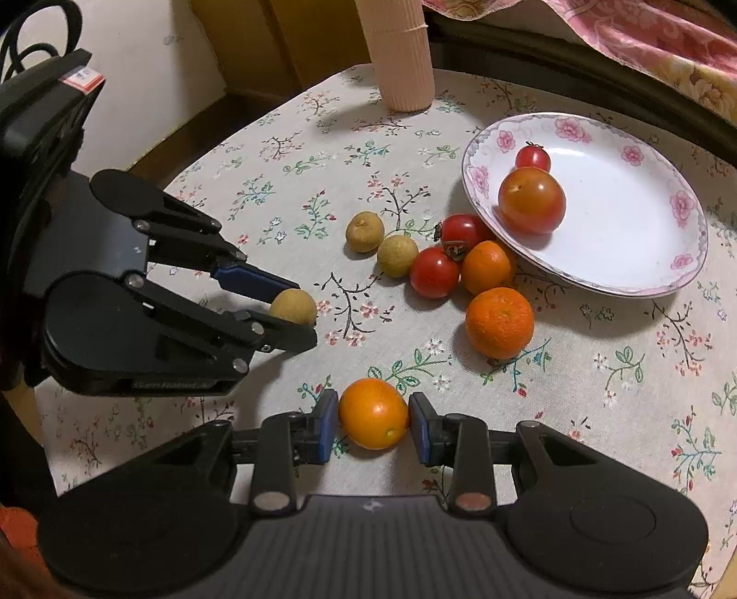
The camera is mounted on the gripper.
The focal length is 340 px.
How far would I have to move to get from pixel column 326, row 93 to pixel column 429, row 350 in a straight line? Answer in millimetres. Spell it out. three hundred sixty-three millimetres
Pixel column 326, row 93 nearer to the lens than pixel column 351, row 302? nope
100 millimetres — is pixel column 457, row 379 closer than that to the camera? nope
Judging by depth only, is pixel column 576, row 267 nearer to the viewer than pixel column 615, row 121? yep
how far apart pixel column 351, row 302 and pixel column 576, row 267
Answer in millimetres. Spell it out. one hundred forty-one millimetres
